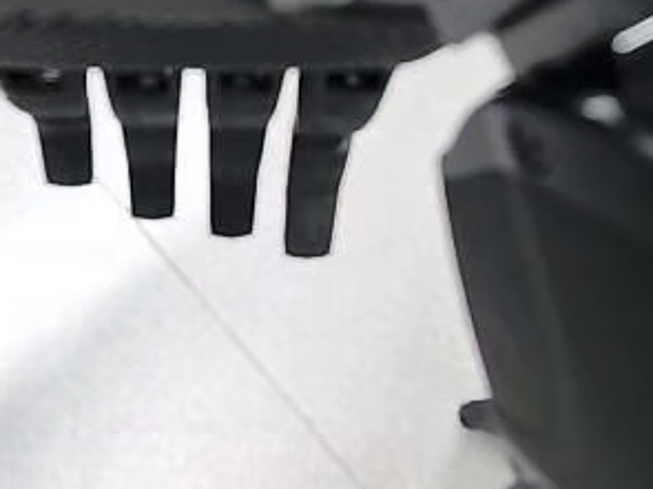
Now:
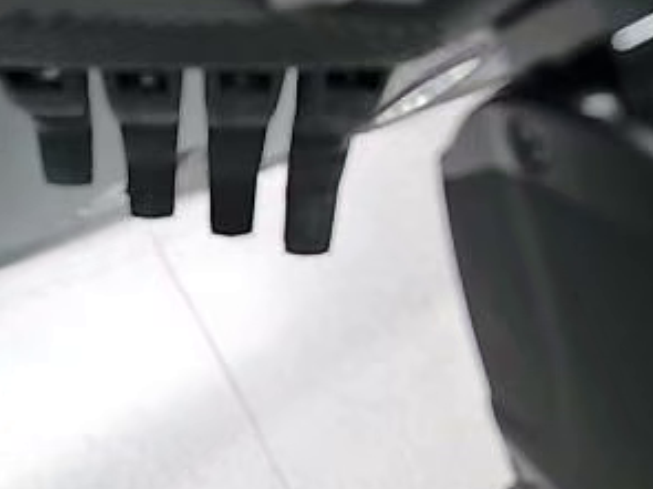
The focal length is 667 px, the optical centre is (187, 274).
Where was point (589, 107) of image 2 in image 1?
on the gripper
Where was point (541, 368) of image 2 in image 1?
on the gripper
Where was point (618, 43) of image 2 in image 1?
on the gripper
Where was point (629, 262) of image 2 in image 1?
on the gripper
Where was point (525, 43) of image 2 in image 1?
on the gripper
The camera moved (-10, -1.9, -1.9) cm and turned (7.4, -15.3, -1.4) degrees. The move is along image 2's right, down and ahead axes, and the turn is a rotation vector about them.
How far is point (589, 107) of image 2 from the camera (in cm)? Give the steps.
In image 1: it moves with the camera, so can't triangulate
Depth ≈ 5.9 cm
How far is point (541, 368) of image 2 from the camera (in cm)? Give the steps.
In image 1: it moves with the camera, so can't triangulate
Depth ≈ 7.4 cm
